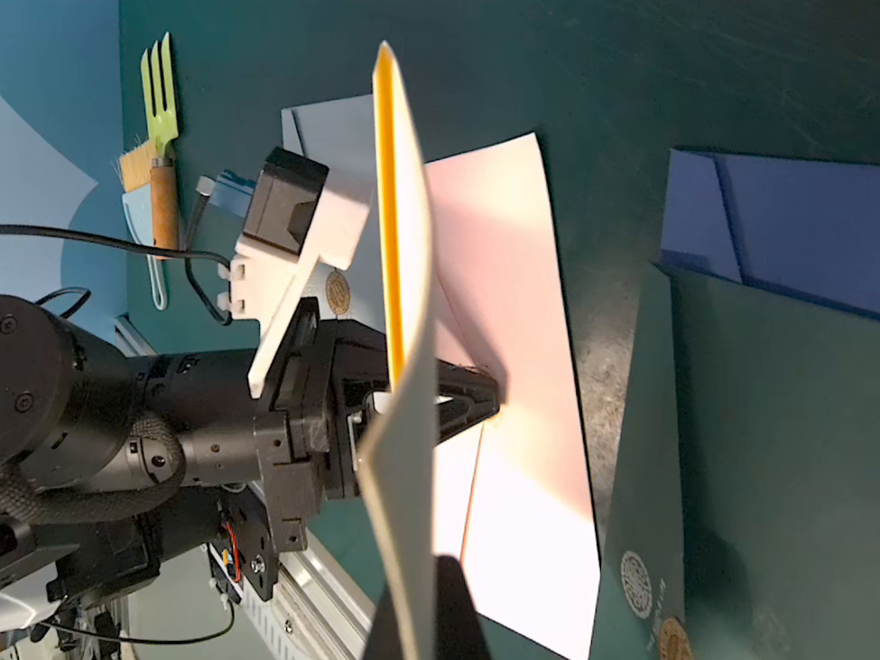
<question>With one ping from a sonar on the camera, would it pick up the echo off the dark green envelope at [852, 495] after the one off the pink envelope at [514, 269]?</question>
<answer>no</answer>
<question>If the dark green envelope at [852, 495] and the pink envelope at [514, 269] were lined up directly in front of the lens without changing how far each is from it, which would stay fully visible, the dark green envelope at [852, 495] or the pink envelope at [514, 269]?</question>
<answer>the dark green envelope</answer>
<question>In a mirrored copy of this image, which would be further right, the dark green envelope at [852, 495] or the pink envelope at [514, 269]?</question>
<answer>the pink envelope</answer>
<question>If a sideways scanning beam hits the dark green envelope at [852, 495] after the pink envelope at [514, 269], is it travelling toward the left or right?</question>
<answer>right</answer>
